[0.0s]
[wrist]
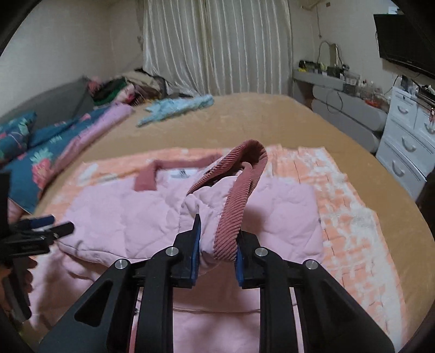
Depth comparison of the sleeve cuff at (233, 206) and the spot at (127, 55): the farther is the spot at (127, 55).
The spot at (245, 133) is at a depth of 0.62 m.
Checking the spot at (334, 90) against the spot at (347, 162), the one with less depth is the spot at (347, 162).
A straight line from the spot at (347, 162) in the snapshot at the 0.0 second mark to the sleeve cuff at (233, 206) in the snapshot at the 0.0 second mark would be 0.51 m long.
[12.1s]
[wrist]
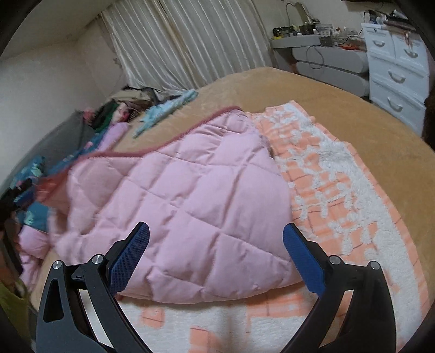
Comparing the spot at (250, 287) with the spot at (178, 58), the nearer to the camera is the spot at (250, 287).
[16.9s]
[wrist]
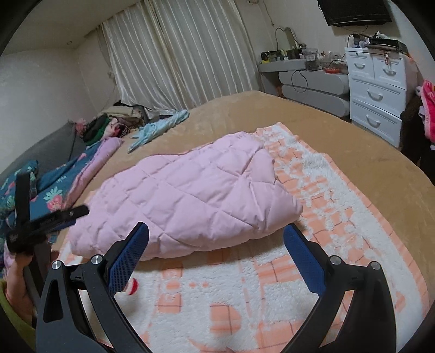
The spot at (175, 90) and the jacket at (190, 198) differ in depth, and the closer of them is the jacket at (190, 198).
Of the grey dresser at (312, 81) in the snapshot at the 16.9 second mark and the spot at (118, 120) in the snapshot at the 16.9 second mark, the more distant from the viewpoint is the spot at (118, 120) in the snapshot at the 16.9 second mark.
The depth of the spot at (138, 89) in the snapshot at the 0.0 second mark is 1.72 m.
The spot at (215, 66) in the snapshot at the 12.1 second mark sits 2.14 m from the camera.
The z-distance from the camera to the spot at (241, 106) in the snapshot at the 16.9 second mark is 1.00 m.
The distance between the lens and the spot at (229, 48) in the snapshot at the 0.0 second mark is 1.88 m.
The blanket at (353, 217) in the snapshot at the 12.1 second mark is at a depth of 0.17 m.
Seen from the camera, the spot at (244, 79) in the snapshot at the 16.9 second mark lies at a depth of 2.37 m.
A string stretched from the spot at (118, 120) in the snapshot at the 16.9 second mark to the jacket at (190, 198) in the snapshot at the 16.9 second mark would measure 2.22 m.
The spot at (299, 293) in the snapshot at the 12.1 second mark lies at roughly 0.14 m from the camera.
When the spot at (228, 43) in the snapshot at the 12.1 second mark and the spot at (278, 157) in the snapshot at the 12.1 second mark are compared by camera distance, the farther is the spot at (228, 43) in the snapshot at the 12.1 second mark.
